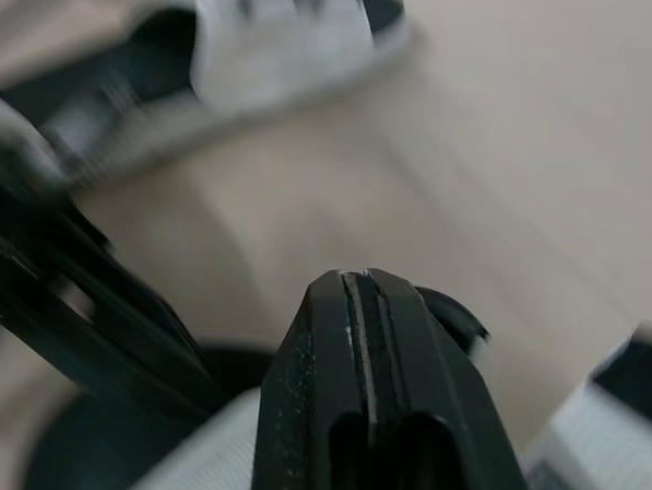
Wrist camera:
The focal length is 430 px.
### Which one is farther, camera-wise: the point at [271, 256] or the point at [271, 406]?
the point at [271, 256]

### Which one is farther, camera-wise: the point at [213, 127] or the point at [623, 456]?
the point at [213, 127]

### Which one is farther, camera-wise: the point at [209, 229] or the point at [46, 349]?
the point at [209, 229]

### Tell me the distance from the viewpoint to the point at [315, 322]. (in mm)
about 68 mm

### how far apart the point at [46, 349] and the point at [623, 456]
(in mm)
about 140 mm

